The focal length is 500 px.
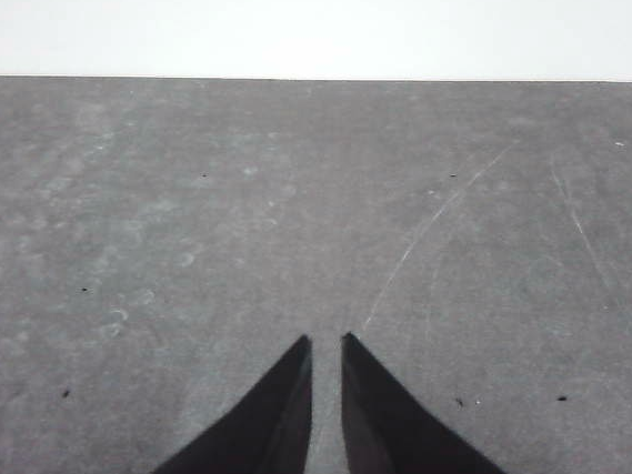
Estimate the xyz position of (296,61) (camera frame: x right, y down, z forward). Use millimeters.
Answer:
(-26, -230, 656)

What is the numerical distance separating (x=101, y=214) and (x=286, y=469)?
349mm

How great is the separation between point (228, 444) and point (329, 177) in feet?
1.262

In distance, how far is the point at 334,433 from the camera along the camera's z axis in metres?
0.236

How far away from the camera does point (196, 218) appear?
1.284 ft

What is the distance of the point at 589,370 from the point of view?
26.9 cm

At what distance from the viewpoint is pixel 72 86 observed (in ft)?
2.112

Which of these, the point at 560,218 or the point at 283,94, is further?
the point at 283,94

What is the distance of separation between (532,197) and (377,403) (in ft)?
1.258

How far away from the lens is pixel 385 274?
33.4cm

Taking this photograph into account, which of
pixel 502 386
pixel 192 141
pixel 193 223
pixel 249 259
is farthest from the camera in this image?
pixel 192 141

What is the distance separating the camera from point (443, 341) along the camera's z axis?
0.936ft

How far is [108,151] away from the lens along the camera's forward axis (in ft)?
1.600

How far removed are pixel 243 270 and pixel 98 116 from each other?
0.335 metres

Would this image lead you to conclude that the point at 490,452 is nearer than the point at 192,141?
Yes

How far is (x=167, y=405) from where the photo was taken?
0.813ft

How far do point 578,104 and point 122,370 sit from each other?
1.972ft

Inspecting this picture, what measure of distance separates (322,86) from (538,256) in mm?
408

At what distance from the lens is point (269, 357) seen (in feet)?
0.900

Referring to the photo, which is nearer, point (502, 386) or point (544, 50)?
point (502, 386)

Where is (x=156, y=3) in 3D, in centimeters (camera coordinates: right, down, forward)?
(-19.5, -28.5, 61.5)

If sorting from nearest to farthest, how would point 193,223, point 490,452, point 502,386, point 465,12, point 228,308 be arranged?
point 490,452
point 502,386
point 228,308
point 193,223
point 465,12

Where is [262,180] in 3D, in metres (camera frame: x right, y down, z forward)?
(-0.047, -0.050, 0.444)
